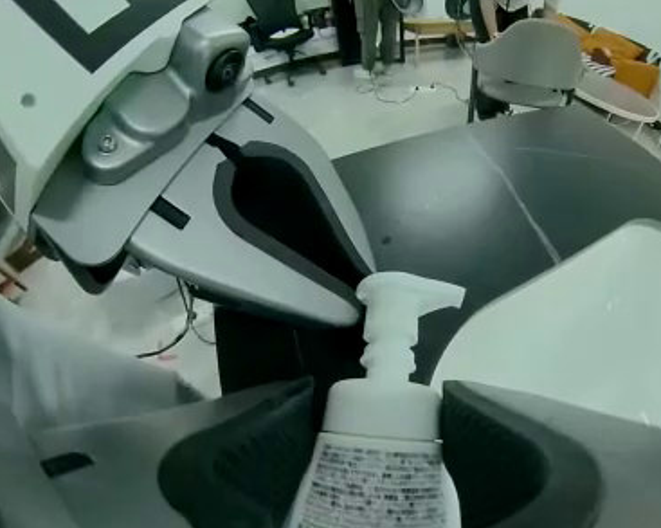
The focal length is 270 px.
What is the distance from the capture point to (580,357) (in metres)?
0.128

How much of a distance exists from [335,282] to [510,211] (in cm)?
14.8

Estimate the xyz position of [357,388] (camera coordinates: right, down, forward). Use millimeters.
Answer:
(10, 51, 107)

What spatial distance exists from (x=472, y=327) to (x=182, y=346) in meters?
1.216

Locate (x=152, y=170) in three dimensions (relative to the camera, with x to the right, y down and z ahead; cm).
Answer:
(-6.1, -3.0, 8.3)

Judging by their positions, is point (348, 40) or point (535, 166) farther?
point (348, 40)

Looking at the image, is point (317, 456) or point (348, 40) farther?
point (348, 40)

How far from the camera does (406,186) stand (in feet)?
0.688

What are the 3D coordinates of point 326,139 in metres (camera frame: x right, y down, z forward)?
(-0.043, -0.877, 1.824)

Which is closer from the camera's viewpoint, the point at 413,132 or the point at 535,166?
the point at 535,166

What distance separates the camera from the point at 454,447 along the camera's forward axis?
0.287 feet

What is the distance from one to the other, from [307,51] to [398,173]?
10.602 feet

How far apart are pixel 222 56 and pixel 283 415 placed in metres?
0.122

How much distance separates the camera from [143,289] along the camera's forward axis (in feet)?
4.262

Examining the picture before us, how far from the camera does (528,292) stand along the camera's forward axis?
140mm

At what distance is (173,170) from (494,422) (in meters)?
0.132

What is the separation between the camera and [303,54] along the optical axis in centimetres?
253.4

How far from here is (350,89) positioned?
2.269 meters

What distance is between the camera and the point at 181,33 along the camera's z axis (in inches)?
2.67

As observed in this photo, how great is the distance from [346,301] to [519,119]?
0.993ft

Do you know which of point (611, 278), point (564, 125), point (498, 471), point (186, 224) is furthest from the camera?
point (564, 125)

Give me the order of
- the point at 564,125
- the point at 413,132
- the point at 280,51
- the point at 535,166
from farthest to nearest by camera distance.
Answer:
the point at 280,51 → the point at 413,132 → the point at 564,125 → the point at 535,166

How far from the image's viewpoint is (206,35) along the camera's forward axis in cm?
6.9
